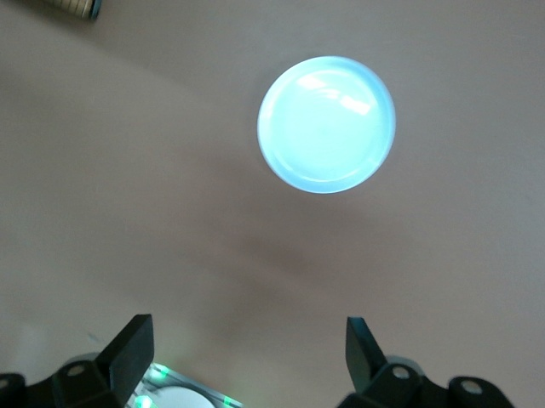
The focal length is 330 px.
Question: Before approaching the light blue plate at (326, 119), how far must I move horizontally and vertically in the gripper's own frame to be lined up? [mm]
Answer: right 85 and up 144

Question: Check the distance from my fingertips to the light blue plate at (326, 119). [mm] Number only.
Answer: 350

